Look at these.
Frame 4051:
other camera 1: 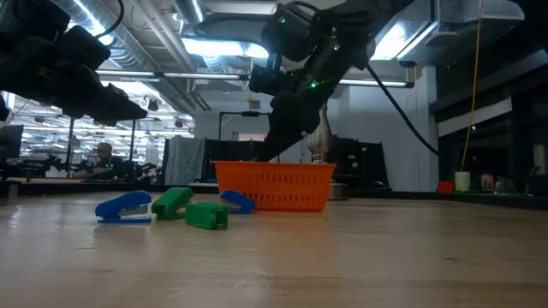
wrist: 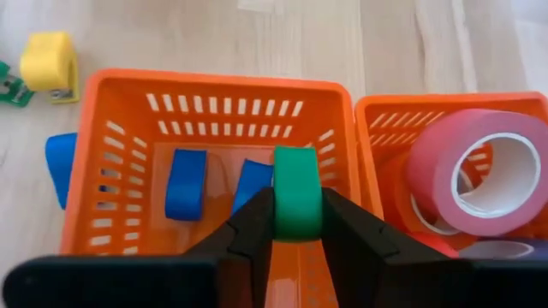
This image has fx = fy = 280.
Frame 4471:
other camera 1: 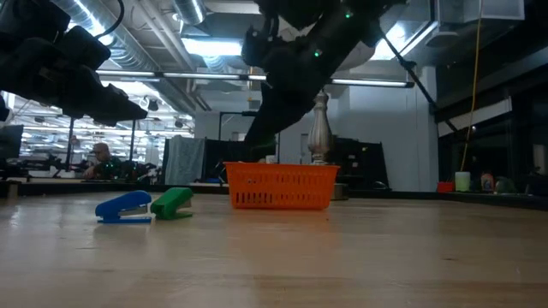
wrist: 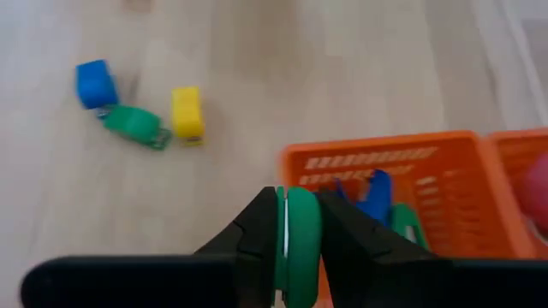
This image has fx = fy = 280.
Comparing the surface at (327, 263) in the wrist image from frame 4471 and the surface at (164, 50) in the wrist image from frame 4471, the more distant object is the surface at (164, 50) in the wrist image from frame 4471.
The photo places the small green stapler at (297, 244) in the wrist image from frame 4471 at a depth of 83 mm.
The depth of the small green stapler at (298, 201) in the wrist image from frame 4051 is 100 mm.
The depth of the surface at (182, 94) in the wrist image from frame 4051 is 126 mm.
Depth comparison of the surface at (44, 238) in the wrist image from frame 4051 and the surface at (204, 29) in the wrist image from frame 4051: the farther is the surface at (204, 29) in the wrist image from frame 4051.
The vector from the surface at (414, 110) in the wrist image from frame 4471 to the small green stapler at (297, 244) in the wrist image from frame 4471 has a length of 180 mm.
